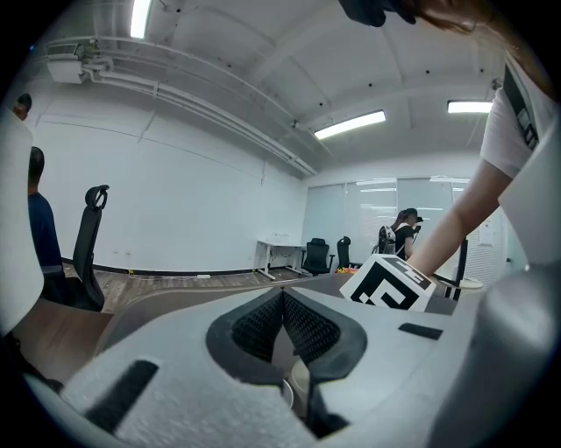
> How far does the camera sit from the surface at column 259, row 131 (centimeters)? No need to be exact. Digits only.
206
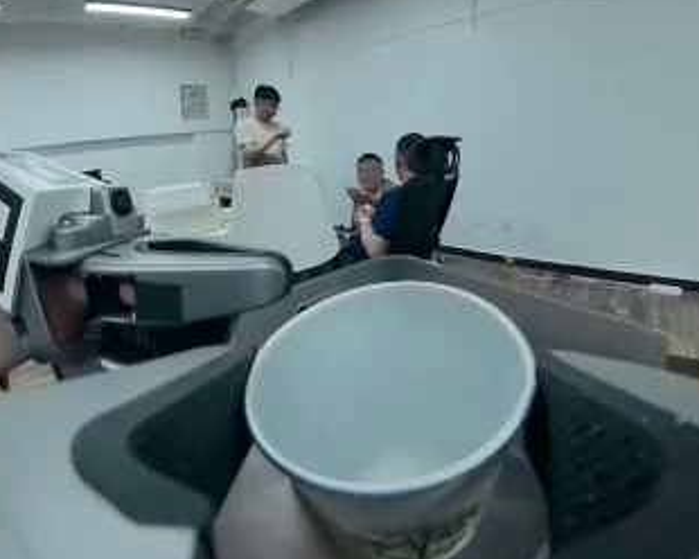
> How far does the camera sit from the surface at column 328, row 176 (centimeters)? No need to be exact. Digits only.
392
